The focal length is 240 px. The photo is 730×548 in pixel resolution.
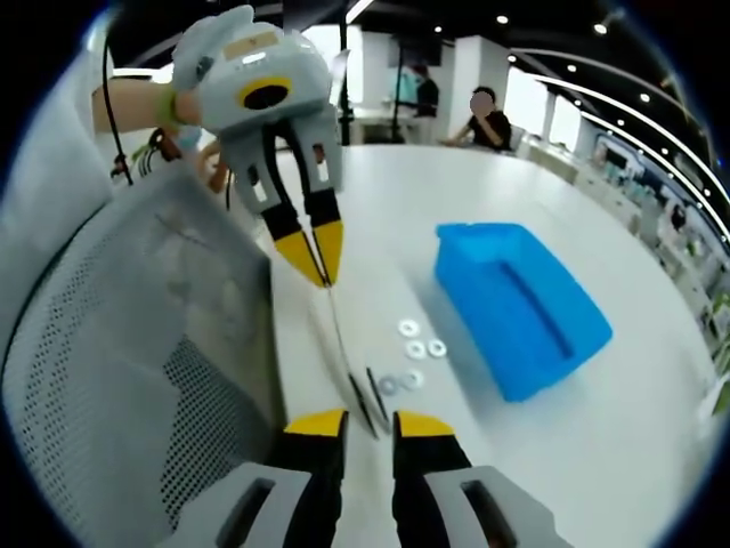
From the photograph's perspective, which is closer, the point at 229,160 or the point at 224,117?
the point at 224,117

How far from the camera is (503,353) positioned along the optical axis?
15.1cm

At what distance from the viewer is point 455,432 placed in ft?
0.456

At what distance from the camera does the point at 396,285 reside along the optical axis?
0.774 feet

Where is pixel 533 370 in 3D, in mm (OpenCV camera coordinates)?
(102, 49, 118)

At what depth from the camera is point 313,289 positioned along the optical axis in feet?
0.755

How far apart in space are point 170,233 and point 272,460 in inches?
6.84

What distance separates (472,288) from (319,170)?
0.478 ft

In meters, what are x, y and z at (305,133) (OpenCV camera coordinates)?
(-0.042, -0.106, 0.132)

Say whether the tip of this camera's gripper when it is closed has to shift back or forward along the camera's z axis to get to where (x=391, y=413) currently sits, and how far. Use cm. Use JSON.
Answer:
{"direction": "forward", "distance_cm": 2.5}

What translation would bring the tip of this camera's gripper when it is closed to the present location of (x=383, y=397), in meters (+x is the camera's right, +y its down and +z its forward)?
(0.007, 0.013, 0.033)

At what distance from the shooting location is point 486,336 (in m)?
0.171

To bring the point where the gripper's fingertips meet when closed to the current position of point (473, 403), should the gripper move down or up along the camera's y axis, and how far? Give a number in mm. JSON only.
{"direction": "down", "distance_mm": 21}

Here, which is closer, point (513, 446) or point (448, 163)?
point (513, 446)

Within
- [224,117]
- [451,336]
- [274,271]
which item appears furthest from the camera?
[274,271]

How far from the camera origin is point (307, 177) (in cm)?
14.4

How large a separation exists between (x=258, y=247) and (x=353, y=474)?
0.801 feet

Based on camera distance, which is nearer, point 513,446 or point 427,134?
point 513,446

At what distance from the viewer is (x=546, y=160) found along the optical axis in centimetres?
213.1

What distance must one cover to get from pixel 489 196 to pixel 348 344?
1.401ft

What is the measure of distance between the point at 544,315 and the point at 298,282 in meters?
0.260

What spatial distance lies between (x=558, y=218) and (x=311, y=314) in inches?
21.62

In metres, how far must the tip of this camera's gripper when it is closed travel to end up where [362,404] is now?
0.034

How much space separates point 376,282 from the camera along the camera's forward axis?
0.238 m

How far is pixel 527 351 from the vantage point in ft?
0.419

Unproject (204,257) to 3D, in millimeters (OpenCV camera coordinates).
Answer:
(-137, -29, 168)

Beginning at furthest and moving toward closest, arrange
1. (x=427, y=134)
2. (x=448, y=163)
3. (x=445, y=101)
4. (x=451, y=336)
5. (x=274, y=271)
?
(x=445, y=101) > (x=427, y=134) > (x=448, y=163) > (x=274, y=271) > (x=451, y=336)
